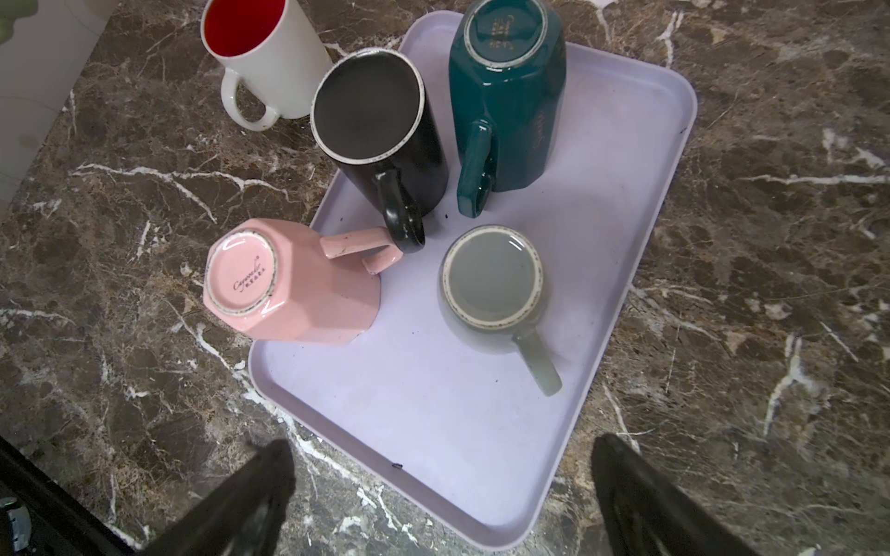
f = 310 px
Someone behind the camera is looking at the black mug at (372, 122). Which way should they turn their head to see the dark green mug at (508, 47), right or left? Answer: right
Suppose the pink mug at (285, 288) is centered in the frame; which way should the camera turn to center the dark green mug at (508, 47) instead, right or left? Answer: right
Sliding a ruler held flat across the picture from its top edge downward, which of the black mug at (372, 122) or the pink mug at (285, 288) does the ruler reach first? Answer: the black mug
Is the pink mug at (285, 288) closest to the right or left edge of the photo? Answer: left
